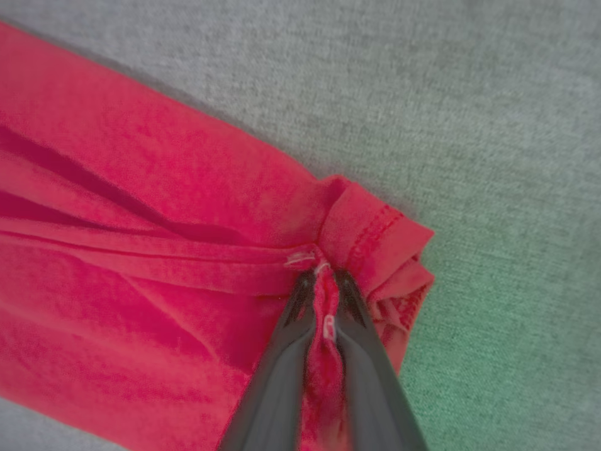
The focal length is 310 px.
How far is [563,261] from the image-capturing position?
0.274ft

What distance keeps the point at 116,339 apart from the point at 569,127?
0.152m

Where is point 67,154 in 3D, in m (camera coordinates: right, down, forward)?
(-0.071, -0.022, 0.097)

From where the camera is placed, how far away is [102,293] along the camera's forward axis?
0.106 metres

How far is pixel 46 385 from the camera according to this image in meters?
0.119

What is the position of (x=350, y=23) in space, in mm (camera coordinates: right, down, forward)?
(14, -57, 85)

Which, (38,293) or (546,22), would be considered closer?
(546,22)

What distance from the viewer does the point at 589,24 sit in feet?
0.241

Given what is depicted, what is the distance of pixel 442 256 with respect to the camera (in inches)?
3.57

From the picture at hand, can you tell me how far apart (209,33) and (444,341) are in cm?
11.9

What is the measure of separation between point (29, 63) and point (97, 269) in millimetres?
67

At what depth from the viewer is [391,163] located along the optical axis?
89 millimetres

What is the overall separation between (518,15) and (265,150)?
0.255 feet

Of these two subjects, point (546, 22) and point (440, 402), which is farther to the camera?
point (440, 402)

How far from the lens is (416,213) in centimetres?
9.0

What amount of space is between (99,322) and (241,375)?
0.168 ft

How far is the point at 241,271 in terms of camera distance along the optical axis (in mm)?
94

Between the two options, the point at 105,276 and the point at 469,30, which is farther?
the point at 105,276

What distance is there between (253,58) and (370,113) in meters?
0.038

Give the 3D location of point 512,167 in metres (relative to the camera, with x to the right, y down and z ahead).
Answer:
(0.059, -0.016, 0.082)

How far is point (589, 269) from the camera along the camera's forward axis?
0.082 meters
